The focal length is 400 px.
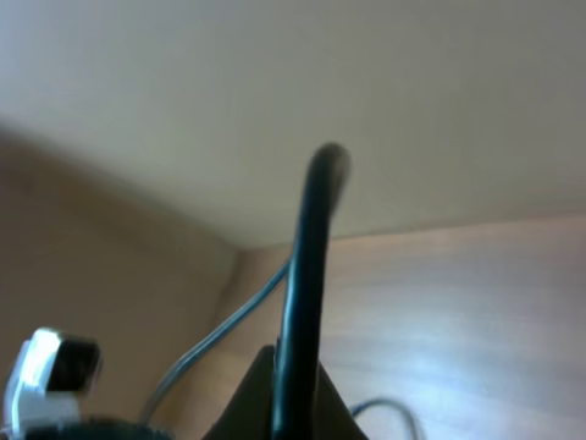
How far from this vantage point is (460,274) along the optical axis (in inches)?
21.74

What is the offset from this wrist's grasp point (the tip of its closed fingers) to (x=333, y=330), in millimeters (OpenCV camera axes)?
(72, 157, 593)

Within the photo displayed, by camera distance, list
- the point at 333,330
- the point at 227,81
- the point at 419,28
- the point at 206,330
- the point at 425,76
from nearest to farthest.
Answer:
the point at 419,28 → the point at 425,76 → the point at 227,81 → the point at 333,330 → the point at 206,330

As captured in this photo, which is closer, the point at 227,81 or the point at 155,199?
the point at 227,81

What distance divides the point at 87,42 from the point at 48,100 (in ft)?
0.84

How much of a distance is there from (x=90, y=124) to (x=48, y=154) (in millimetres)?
260

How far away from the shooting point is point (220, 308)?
1043 millimetres

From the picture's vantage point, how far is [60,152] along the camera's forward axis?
0.91m

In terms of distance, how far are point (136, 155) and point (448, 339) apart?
2.118ft

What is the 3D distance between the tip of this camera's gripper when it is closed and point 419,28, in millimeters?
328

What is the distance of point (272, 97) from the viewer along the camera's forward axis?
483 mm

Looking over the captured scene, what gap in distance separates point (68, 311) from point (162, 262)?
23.4cm

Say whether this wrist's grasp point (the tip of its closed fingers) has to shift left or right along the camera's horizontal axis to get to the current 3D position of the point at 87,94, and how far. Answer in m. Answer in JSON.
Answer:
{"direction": "left", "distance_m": 0.328}

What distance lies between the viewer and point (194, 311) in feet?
3.38

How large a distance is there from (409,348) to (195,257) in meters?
0.66

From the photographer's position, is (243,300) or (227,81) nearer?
(227,81)

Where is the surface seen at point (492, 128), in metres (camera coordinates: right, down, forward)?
(0.206, -0.094, 0.408)

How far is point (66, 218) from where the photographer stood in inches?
35.42

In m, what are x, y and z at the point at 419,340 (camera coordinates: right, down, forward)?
(0.175, 0.167, 0.551)

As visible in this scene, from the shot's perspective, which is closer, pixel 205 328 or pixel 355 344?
pixel 355 344

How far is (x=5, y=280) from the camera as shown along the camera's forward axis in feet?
2.71

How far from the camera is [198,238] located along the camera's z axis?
1.06m

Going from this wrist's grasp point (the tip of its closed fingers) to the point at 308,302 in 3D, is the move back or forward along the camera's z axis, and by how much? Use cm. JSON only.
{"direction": "back", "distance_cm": 1.9}

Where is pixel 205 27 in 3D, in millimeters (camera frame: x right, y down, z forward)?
(-93, -204, 417)

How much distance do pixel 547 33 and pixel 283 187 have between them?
0.45m

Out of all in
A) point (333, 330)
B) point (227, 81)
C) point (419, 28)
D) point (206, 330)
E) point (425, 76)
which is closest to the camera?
point (419, 28)

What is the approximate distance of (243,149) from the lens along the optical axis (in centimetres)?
62.2
